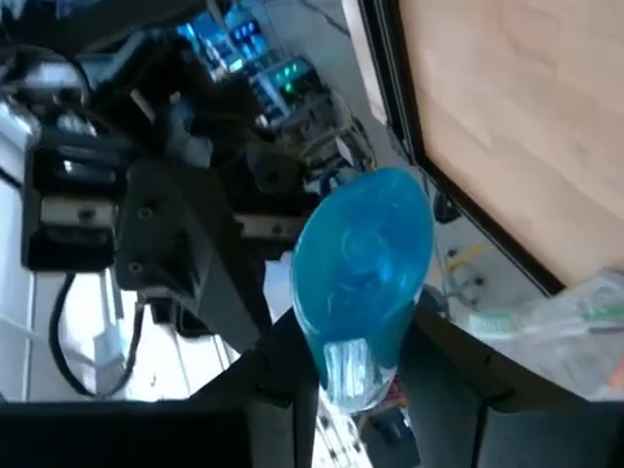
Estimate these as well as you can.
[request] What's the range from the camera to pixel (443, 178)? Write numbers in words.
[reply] Sixty-three centimetres.
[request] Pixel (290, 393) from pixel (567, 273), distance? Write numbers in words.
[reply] Forty-nine centimetres.
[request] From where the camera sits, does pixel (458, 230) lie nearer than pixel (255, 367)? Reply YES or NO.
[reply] NO.
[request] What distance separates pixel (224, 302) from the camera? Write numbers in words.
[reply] Fourteen centimetres.
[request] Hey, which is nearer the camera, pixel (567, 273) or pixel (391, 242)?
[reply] Pixel (391, 242).
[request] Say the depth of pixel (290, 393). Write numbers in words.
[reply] Six centimetres.
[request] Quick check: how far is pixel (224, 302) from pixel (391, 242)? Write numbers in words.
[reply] Eight centimetres.
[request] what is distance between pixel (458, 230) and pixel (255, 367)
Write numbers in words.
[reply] Three hundred sixty-one centimetres.
